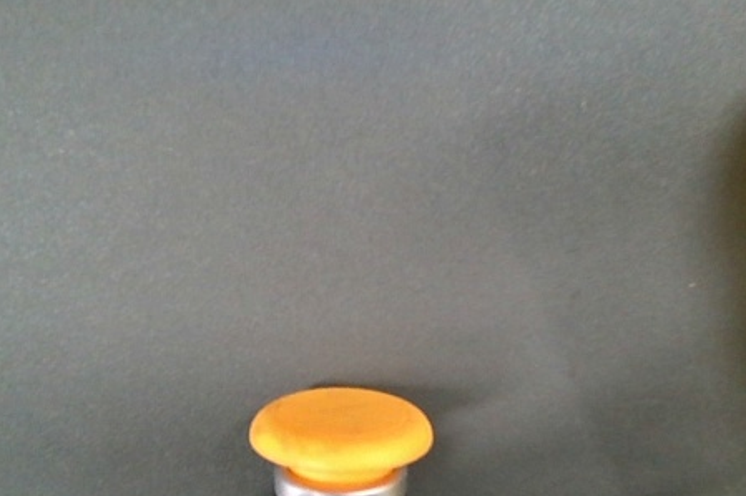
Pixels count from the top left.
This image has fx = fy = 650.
Find the depth of the yellow button at (341, 440).
A) 13.1 centimeters
B) 22.0 centimeters
A
